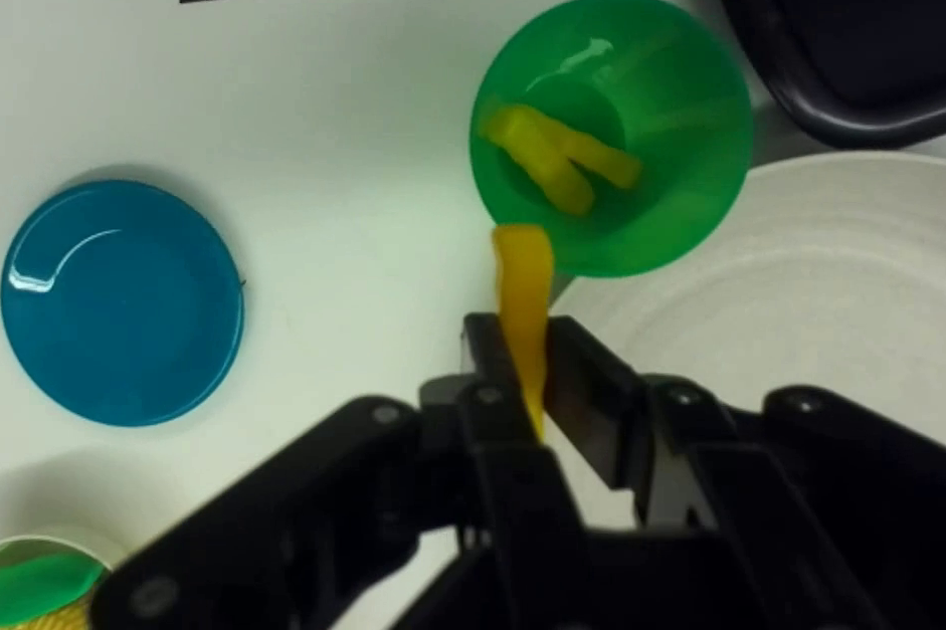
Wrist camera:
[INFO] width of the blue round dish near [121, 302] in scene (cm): 9.9
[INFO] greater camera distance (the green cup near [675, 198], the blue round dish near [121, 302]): blue round dish
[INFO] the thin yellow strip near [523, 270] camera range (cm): 16.5
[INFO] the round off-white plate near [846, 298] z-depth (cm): 28.0
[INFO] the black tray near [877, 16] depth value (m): 0.265
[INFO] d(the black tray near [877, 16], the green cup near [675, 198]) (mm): 113
